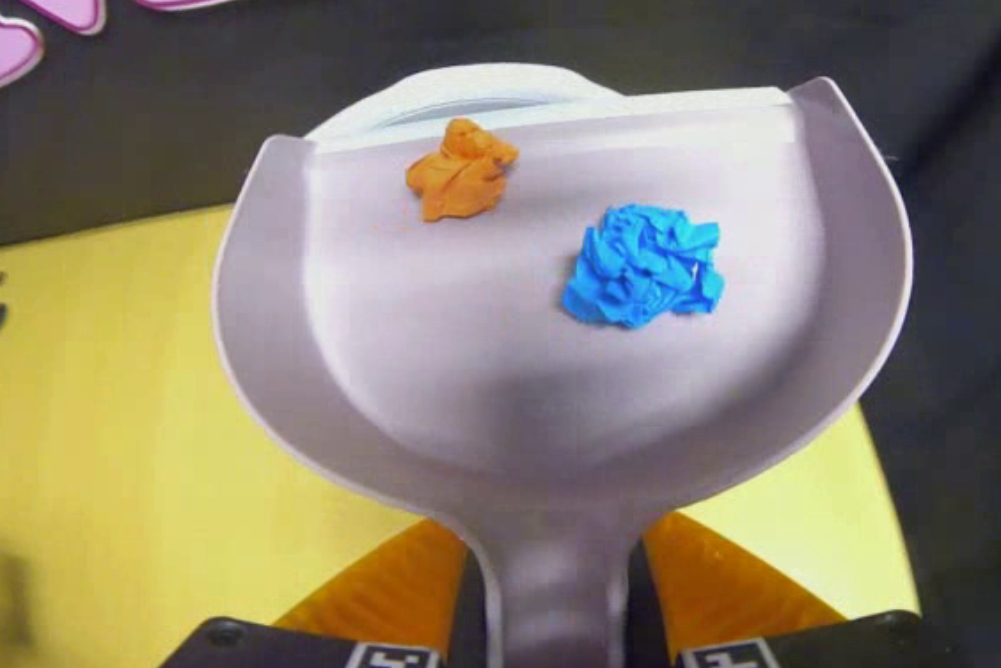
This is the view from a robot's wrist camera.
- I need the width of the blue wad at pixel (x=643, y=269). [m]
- 0.045 m
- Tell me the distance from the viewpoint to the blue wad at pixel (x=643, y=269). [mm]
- 169 mm
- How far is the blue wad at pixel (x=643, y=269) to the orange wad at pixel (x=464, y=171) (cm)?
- 7.3 cm
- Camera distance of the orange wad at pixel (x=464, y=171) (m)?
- 0.193 m
